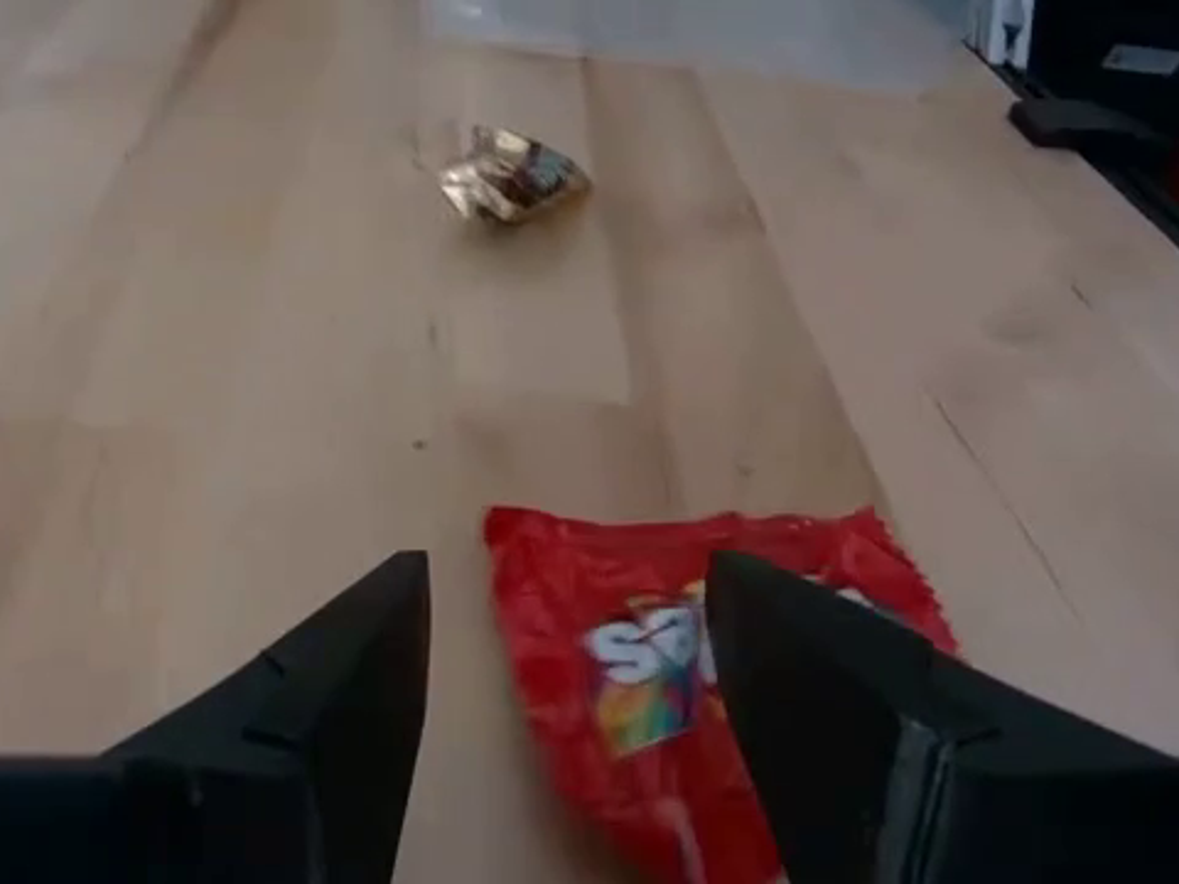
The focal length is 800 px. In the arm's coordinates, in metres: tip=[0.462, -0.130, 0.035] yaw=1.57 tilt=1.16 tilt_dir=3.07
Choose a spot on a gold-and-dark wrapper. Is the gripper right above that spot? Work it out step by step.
Gold-and-dark wrapper: pixel (517, 180)
Spot straight below the gripper: (531, 666)
Error right in the image ≈ -0.001 m
Error up in the image ≈ 0.137 m
Image right, in the arm's axes = (cos(yaw), sin(yaw)) = (cos(1.57), sin(1.57)) = (0.001, 1.000)
Image up, in the arm's axes = (-sin(yaw), cos(yaw)) = (-1.000, 0.001)
Move = error right · image right + error up · image up = -0.001 · (0.001, 1.000) + 0.137 · (-1.000, 0.001) = (-0.137, -0.001) m
Target = tip + move = (0.462, -0.130) + (-0.137, -0.001) = (0.325, -0.131) m
Length of the move = √((-0.137)² + (-0.001)²) = 0.137 m
Lined up (within 0.02 m)? 0.137 ≥ 0.02, so no
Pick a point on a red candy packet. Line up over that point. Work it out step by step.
Red candy packet: pixel (598, 585)
Spot straight below the gripper: (531, 666)
Error right in the image ≈ 0.011 m
Error up in the image ≈ 0.014 m
Image right, in the arm's axes = (cos(yaw), sin(yaw)) = (cos(1.57), sin(1.57)) = (0.001, 1.000)
Image up, in the arm's axes = (-sin(yaw), cos(yaw)) = (-1.000, 0.001)
Move = error right · image right + error up · image up = 0.011 · (0.001, 1.000) + 0.014 · (-1.000, 0.001) = (-0.014, 0.011) m
Target = tip + move = (0.462, -0.130) + (-0.014, 0.011) = (0.448, -0.119) m
Length of the move = √((-0.014)² + 0.011²) = 0.018 m
Lined up to begin with (within 0.02 m)? 0.018 < 0.02, so yes
